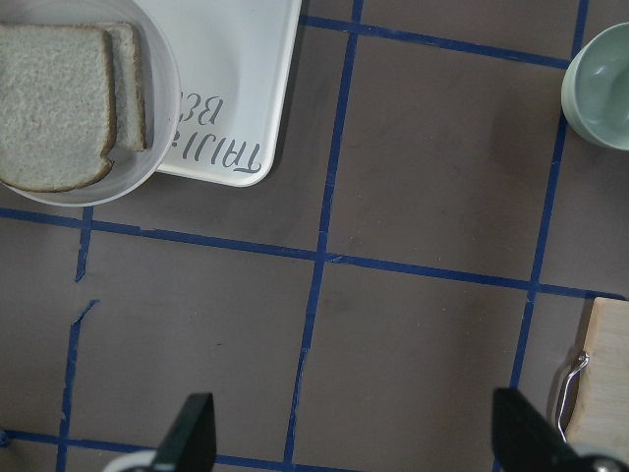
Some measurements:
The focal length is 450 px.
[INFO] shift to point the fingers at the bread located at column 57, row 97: left: 8.7 in, then up: 5.9 in
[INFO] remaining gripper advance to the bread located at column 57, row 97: 8.6 in
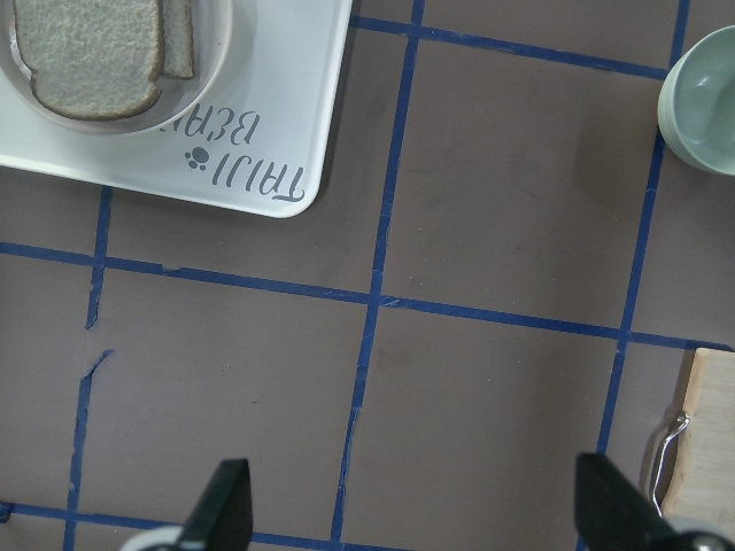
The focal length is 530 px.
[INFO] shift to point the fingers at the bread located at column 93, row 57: left: 9.2 in, then up: 8.1 in
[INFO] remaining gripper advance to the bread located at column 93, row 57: 11.1 in
